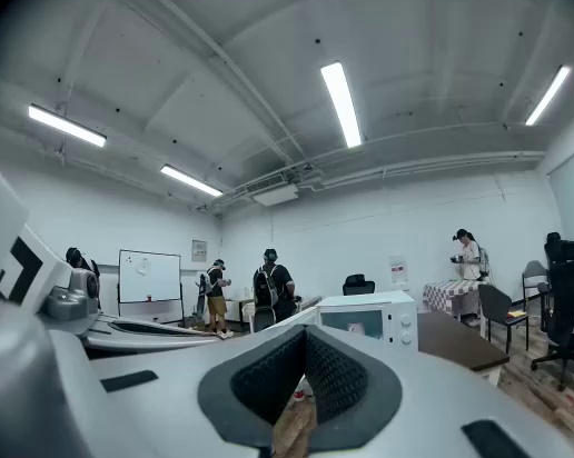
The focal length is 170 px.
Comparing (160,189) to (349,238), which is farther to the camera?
(160,189)

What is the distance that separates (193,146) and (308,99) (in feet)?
6.784

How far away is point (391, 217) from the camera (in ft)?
8.965

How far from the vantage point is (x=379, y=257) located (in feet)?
8.758

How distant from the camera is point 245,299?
3.886 metres

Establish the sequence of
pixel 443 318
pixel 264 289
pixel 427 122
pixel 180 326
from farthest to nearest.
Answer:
1. pixel 180 326
2. pixel 427 122
3. pixel 264 289
4. pixel 443 318

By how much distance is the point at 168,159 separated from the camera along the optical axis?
2879mm

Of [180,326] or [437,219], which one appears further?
[180,326]

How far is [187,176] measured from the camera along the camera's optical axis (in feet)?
8.510

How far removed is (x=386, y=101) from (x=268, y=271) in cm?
330.1

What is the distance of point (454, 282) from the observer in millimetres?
1653

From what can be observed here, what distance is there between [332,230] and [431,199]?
200.2 centimetres

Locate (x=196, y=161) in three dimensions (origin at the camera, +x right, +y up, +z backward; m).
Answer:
(-1.785, 1.329, -3.087)

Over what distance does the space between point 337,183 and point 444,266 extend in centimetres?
241.1

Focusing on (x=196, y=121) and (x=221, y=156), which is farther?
(x=221, y=156)

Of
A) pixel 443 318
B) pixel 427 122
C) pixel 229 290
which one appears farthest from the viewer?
pixel 229 290

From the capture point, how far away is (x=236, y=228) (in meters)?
4.595

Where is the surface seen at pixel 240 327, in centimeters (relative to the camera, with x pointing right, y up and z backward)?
(-106.2, -212.1, -329.5)

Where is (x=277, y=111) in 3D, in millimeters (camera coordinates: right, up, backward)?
(-182, 1790, -2340)

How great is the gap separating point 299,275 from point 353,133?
8.832 ft

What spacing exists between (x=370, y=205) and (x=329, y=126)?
5.326 feet

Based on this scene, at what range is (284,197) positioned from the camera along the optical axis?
3557 mm

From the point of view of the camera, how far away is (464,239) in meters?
1.788
